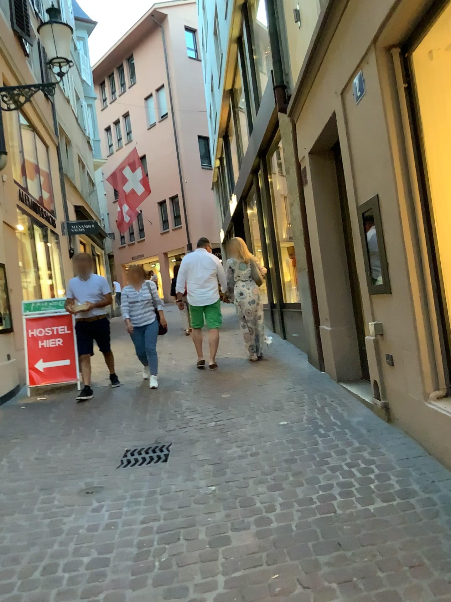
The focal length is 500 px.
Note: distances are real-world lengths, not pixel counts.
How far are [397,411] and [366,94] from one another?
2092 millimetres

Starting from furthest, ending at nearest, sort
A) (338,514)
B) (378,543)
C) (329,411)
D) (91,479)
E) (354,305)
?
(354,305) > (329,411) > (91,479) > (338,514) > (378,543)

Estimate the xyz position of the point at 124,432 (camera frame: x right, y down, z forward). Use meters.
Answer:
(-0.86, 1.19, 4.32)

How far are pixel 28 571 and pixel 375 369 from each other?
8.45 ft

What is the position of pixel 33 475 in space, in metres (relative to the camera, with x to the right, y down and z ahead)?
(-1.33, 1.26, 3.49)

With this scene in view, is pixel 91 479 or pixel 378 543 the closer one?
pixel 378 543

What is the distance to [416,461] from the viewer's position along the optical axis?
291cm

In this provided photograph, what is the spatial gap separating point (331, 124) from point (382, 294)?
156cm

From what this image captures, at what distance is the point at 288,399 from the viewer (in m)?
4.60

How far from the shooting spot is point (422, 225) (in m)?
2.89

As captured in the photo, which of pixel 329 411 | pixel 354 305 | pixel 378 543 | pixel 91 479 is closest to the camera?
pixel 378 543

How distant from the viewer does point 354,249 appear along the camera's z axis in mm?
3789

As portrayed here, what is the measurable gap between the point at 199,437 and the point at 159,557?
1633 millimetres

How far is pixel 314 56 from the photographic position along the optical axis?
13.5ft

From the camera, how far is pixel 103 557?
2.38m

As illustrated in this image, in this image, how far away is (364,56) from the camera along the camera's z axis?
10.2 ft

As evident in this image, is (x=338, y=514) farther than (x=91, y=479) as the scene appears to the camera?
No

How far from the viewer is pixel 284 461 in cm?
321

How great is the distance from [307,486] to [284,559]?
670 mm

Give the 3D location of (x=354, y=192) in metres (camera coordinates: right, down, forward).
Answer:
(0.93, -0.73, 3.59)

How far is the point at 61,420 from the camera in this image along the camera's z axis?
4.86 m

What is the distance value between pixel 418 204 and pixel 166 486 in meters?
2.26
